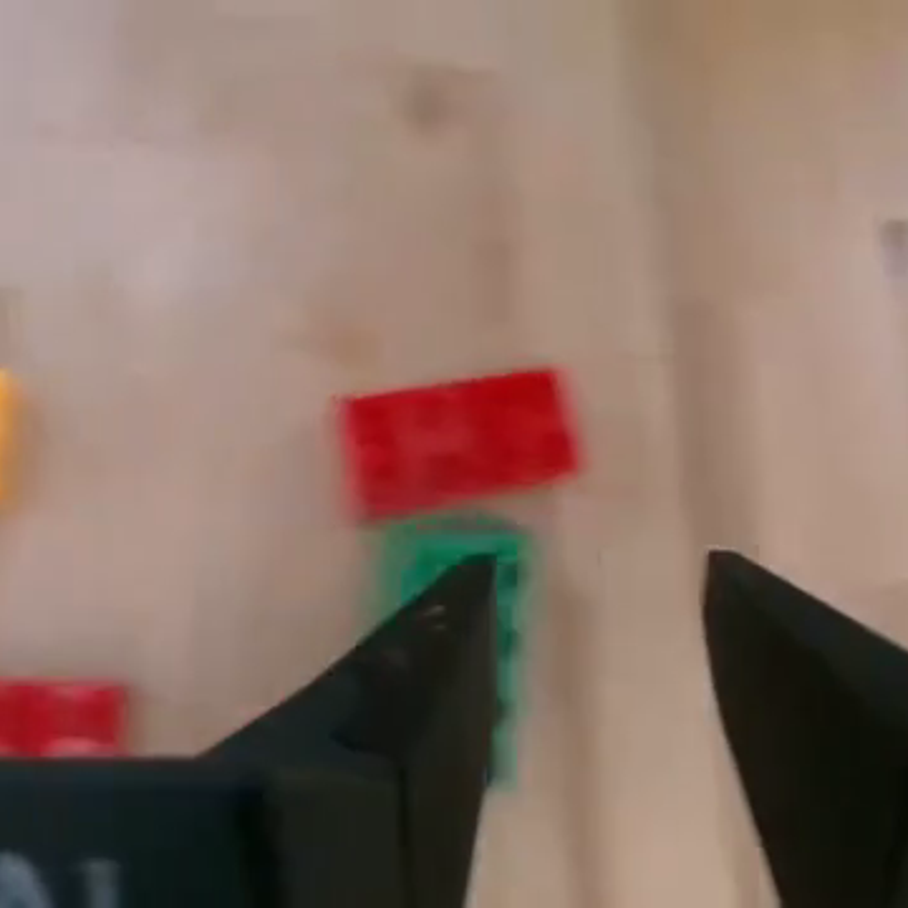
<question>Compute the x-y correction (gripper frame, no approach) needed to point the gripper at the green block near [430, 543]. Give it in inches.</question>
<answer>Left 1.4in and down 1.7in</answer>
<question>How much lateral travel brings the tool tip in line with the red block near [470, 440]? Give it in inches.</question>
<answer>Left 1.0in</answer>
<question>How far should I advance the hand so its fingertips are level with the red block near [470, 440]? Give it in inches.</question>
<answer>~4.3in</answer>
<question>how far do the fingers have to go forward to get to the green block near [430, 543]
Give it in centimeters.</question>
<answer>~10.9cm</answer>
